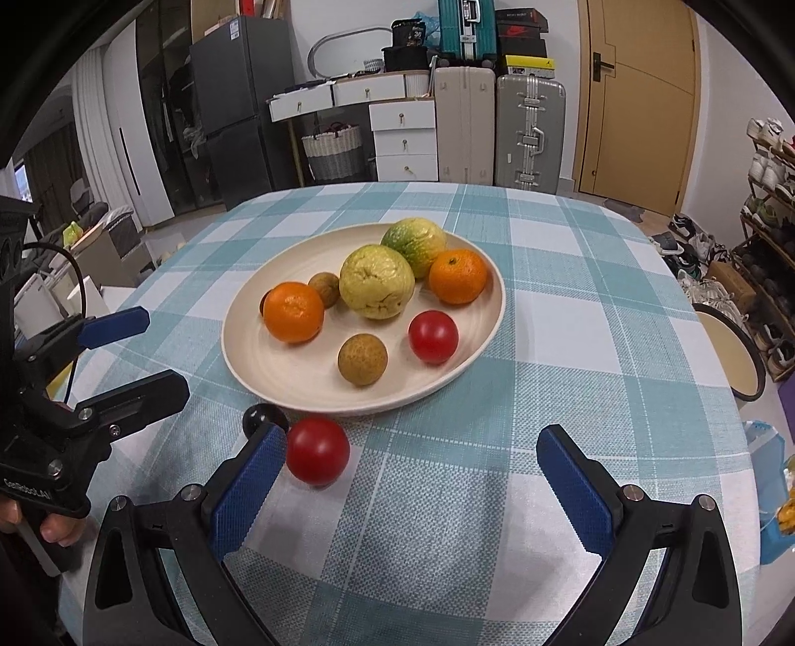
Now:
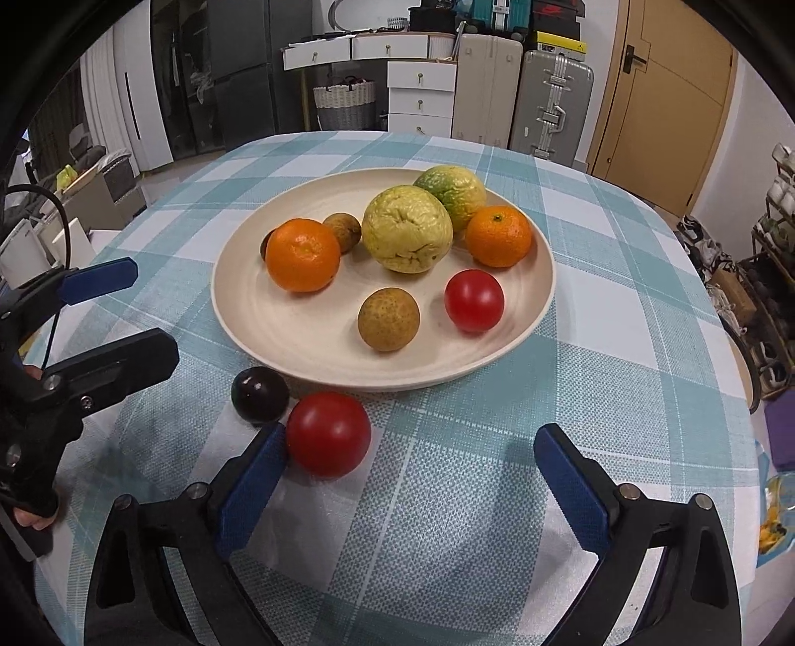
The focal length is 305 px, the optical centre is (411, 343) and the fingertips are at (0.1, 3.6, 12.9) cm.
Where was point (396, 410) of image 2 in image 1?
[373, 431]
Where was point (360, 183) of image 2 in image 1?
[342, 240]
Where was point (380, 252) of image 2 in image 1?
[354, 304]
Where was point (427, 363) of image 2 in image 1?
[396, 391]
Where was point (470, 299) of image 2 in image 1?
[427, 336]
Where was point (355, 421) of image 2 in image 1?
[337, 440]
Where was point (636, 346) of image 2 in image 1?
[598, 355]
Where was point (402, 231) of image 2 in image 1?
[368, 285]
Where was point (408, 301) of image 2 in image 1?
[375, 343]
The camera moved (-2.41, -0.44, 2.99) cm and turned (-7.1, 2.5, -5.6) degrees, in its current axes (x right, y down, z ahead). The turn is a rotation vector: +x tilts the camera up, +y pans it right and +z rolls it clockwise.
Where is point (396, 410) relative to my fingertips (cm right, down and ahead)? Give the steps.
Same point in image 1: (373, 431)
Lens distortion: small
With the camera's turn undone = (373, 431) rotated by (7.1, -2.5, 5.6) degrees = (354, 387)
Disparity in x = 354 - 396 = -42 px
Pixels from centre = 354 - 411 = -57 px
Depth = (focal length * move right - pixels from centre * move ahead) / disparity = (305 * (-2.41) - (-57) * 2.99) / (-42) = (-735.05 - (-170.43)) / (-42) = -564.62 / (-42) = 13.4 cm
Right of the camera = (x - centre x) * depth / focal length = (396 - 411) * 13.4 / 305 = -0.7 cm
Down from the camera = (y - centre y) * depth / focal length = (410 - 343) * 13.4 / 305 = 2.9 cm
Offset = (right, down, depth) - fingertips = (-0.7, 2.9, 13.4) - (0.1, 3.6, 12.9) = (-0.8, -0.7, 0.5) cm
Would closing now pinch that exact spot? maybe
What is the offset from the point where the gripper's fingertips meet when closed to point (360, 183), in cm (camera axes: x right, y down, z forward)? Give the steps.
Same point in image 1: (342, 240)
Lens distortion: noticeable, but triangulation still works here
With the camera's turn undone = (342, 240) rotated by (7.1, -2.5, 5.6) degrees = (337, 187)
Disparity in x = 337 - 360 = -23 px
Pixels from centre = 337 - 411 = -74 px
Depth = (focal length * move right - pixels from centre * move ahead) / disparity = (305 * (-2.41) - (-74) * 2.99) / (-23) = (-735.05 - (-221.26)) / (-23) = -513.79 / (-23) = 22.3 cm
Right of the camera: about -4.2 cm
Down from the camera: about -13.2 cm
Offset = (right, down, depth) - fingertips = (-4.2, -13.2, 22.3) - (0.1, 3.6, 12.9) = (-4.3, -16.8, 9.4) cm
Would closing now pinch that exact spot? no
